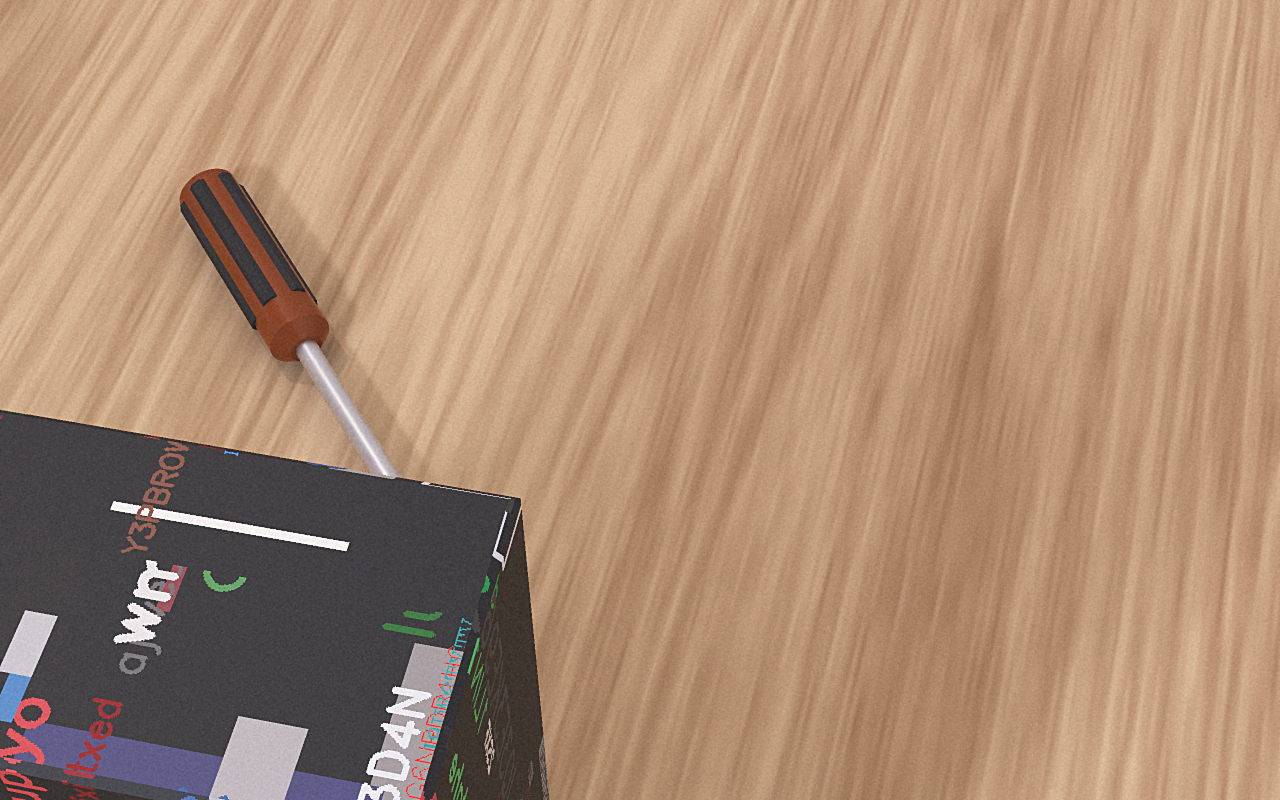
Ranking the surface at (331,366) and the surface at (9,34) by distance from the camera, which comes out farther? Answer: The surface at (9,34)
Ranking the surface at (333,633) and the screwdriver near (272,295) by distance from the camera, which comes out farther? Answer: The screwdriver near (272,295)
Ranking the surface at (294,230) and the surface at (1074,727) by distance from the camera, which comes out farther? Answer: The surface at (294,230)
